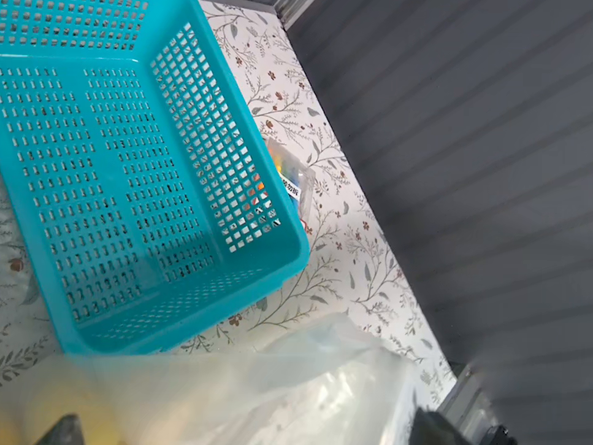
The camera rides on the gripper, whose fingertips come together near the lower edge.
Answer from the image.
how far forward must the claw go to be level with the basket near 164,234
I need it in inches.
13.1 in
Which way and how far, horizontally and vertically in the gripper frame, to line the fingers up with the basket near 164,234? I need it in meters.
0.088 m left and 0.149 m down
